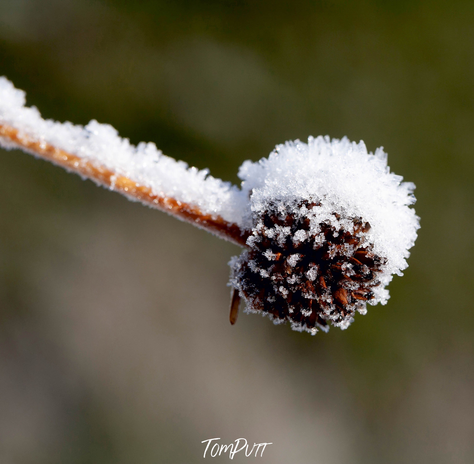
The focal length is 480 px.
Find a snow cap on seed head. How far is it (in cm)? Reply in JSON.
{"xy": [339, 191], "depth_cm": 4.8}
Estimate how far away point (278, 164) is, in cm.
5.2
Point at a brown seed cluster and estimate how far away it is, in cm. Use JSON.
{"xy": [306, 270], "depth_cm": 4.8}
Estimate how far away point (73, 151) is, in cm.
5.1
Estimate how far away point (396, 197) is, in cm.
5.1
